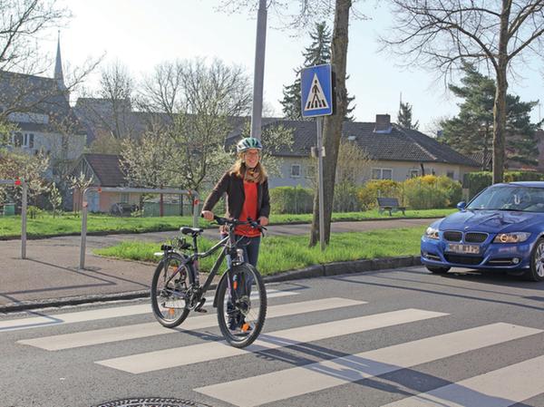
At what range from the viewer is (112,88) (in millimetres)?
70938

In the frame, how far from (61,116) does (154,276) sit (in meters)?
57.2

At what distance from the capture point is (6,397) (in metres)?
4.71

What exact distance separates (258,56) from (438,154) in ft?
172

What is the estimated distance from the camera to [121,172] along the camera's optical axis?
62.8 metres

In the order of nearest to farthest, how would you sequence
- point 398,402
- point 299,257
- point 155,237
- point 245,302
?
point 398,402, point 245,302, point 299,257, point 155,237

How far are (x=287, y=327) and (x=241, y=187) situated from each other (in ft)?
4.86

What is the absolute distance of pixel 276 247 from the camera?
42.5 feet

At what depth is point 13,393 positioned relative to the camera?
479 centimetres

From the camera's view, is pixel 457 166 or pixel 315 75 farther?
pixel 457 166

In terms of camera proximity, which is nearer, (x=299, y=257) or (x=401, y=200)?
(x=299, y=257)

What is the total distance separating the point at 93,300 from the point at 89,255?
4.10 m

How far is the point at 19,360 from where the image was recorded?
5.68 meters

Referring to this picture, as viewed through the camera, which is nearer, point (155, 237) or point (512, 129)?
point (155, 237)

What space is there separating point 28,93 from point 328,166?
18.5 m

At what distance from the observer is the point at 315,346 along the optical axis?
642 centimetres

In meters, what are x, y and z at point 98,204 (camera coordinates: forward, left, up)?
(55.50, 13.28, -0.07)

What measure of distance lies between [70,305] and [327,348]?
134 inches

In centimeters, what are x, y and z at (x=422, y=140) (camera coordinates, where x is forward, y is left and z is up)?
(6512, -1347, 570)

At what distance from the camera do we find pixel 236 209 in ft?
22.8

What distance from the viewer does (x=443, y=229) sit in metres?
11.6

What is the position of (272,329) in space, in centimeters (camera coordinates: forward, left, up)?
(712, 0, -124)

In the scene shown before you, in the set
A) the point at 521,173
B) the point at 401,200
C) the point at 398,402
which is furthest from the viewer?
the point at 521,173
